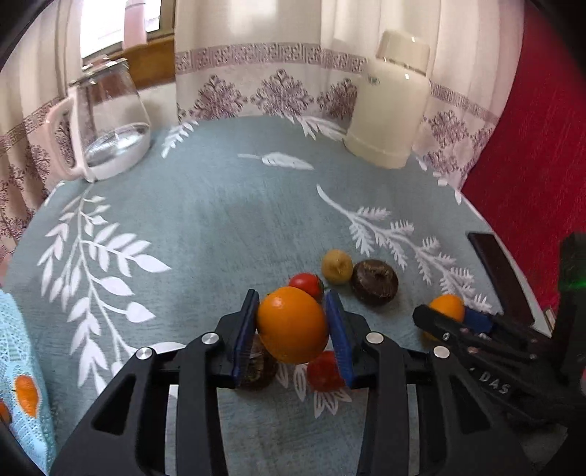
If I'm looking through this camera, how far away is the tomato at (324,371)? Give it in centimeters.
12.0 centimeters

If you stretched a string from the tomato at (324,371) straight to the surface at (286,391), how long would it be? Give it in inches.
1.3 inches

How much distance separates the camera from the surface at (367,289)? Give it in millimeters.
167 millimeters

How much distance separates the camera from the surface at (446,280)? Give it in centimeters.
19.7 centimeters

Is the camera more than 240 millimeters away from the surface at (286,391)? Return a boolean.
false

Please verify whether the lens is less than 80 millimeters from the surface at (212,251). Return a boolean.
false

